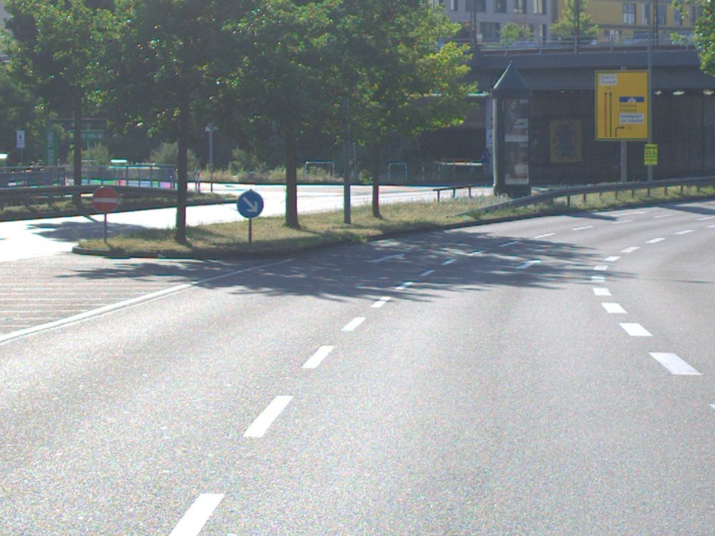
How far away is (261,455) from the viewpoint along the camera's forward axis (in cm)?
1413

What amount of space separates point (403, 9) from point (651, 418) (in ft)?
166

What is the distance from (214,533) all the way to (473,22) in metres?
65.7

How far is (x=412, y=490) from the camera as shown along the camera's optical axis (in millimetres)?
12613

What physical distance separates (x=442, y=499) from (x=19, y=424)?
4584 millimetres

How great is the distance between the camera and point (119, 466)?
538 inches

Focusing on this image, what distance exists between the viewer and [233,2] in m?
51.7

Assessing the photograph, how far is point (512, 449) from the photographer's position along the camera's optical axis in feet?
48.4

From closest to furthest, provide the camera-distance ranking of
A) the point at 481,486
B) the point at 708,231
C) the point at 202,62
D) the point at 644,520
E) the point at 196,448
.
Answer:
1. the point at 644,520
2. the point at 481,486
3. the point at 196,448
4. the point at 202,62
5. the point at 708,231

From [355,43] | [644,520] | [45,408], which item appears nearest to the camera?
[644,520]

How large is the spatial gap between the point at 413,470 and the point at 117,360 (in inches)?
331

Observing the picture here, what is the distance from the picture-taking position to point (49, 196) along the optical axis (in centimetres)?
7456

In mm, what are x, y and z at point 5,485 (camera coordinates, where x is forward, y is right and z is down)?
(12625, -1834, 1127)

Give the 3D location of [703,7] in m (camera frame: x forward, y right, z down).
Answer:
(52.45, 7.60, -5.69)

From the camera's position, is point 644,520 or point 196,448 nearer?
point 644,520

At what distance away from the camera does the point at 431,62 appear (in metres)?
65.1

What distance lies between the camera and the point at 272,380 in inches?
767

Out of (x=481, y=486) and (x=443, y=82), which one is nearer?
(x=481, y=486)

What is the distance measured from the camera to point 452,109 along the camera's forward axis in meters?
74.6

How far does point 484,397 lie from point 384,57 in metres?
46.0

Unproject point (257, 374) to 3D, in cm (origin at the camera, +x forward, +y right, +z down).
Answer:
(2026, -84, 89)

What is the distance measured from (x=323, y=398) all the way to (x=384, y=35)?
4694cm
